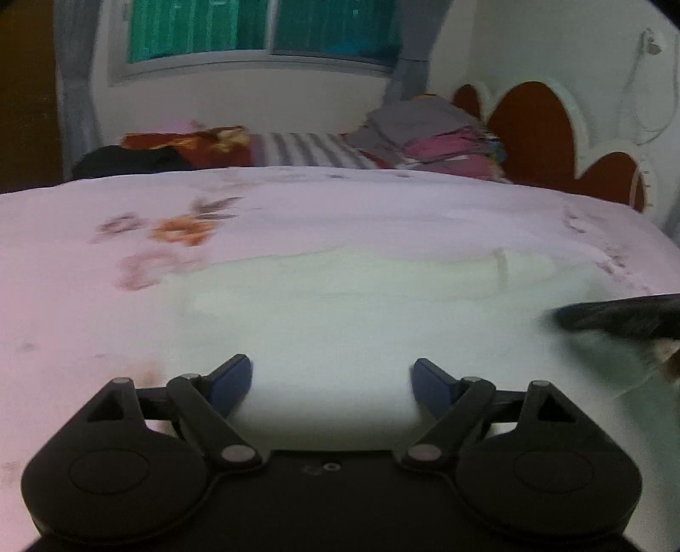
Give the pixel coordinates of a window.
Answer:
(264, 30)

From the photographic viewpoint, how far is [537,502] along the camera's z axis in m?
0.038

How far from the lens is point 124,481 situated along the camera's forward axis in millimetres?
43

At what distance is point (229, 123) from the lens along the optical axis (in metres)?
1.452

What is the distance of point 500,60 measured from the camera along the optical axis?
48.10 inches

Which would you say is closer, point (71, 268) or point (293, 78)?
point (71, 268)

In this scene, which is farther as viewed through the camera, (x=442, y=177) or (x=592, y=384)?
(x=442, y=177)

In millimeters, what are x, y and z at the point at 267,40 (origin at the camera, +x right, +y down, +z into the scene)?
(-347, -1300, 1257)

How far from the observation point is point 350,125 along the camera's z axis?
5.395ft

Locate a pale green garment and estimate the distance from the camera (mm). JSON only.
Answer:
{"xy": [340, 306], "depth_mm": 190}

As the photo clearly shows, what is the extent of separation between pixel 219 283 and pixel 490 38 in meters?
2.031

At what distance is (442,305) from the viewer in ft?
0.667

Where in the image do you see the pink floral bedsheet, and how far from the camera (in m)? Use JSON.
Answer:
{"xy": [85, 271], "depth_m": 0.177}

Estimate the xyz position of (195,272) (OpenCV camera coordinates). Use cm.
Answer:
(-9.1, -1.1, 19.4)

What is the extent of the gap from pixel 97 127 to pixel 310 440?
185.7 cm

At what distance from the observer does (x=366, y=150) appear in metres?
1.387

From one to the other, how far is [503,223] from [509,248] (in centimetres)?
6.6

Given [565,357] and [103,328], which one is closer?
[103,328]

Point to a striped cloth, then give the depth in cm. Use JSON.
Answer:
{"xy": [306, 148], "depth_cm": 134.3}

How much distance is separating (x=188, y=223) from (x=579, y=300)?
362 millimetres

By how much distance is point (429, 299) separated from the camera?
0.679ft
